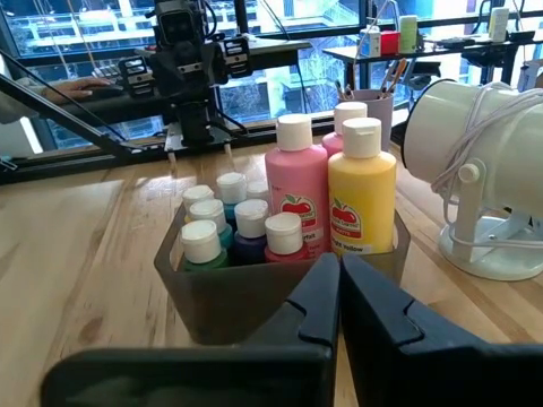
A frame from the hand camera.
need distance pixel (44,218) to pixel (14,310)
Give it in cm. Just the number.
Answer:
19.4
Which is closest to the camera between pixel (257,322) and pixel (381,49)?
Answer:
pixel (257,322)
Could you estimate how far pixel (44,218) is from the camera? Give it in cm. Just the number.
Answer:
53.3
